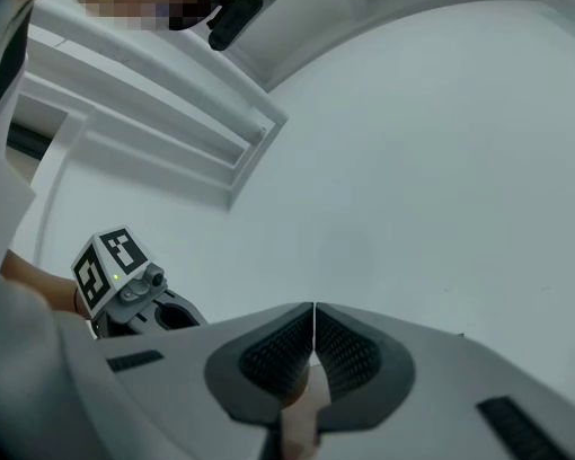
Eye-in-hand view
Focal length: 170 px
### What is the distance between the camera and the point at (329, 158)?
23.1 inches.

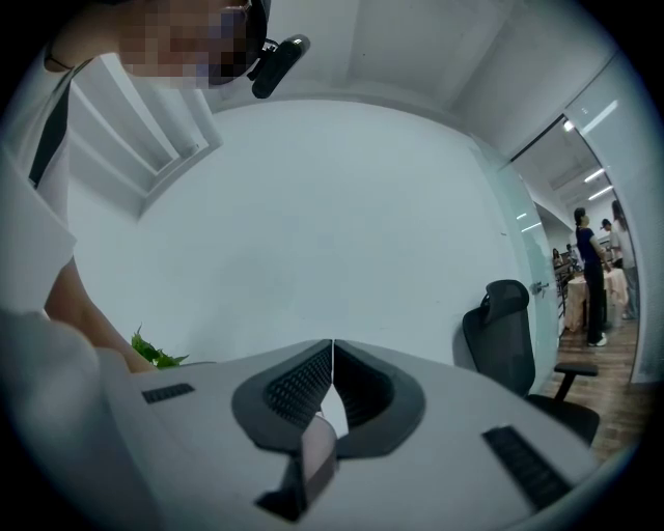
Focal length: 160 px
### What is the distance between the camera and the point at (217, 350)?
17.0 inches.

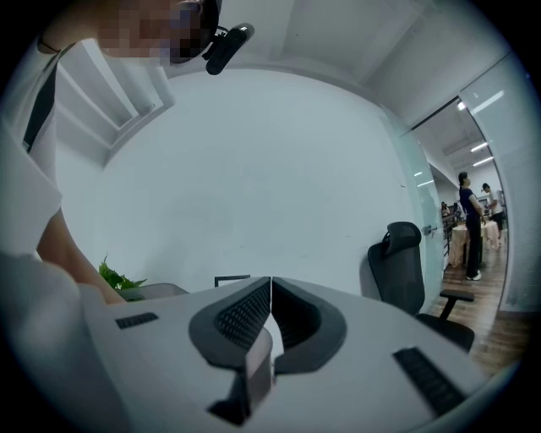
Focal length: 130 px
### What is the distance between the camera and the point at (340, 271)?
21.9 inches.

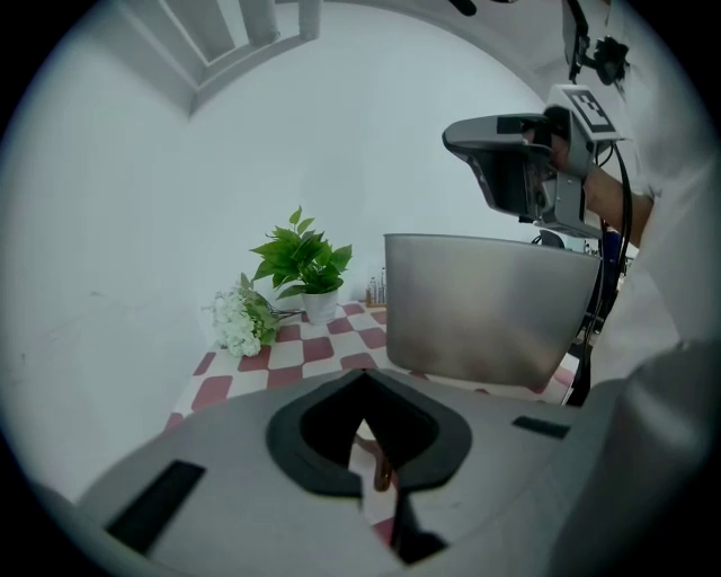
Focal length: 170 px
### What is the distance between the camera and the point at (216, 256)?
19.8 inches.

